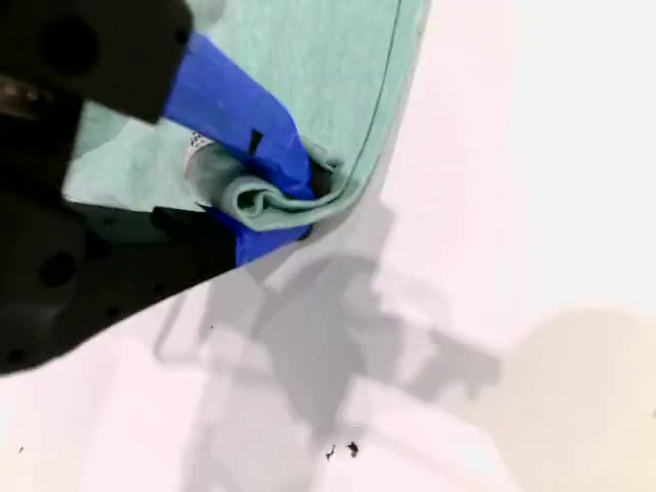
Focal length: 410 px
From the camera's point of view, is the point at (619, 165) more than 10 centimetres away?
Nope

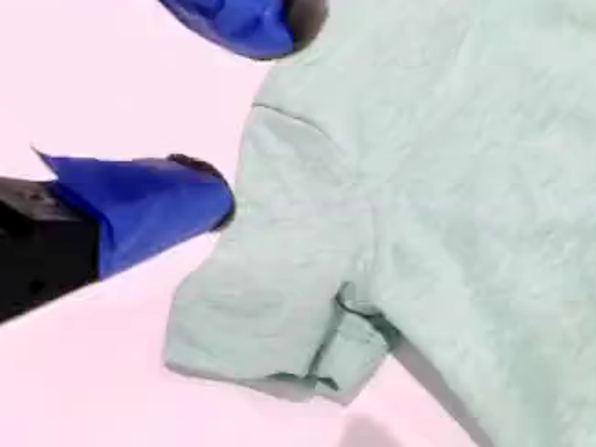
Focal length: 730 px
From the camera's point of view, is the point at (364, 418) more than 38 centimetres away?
Nope

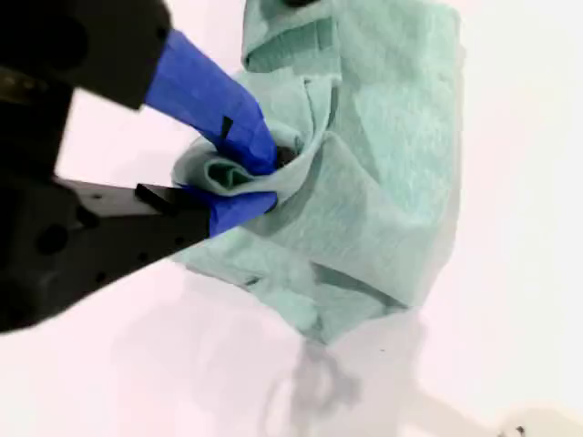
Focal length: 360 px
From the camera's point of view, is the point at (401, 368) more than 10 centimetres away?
Yep

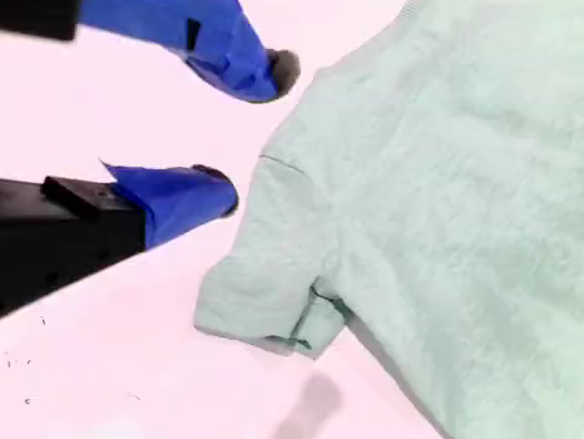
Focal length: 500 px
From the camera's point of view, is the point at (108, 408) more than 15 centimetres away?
Yep

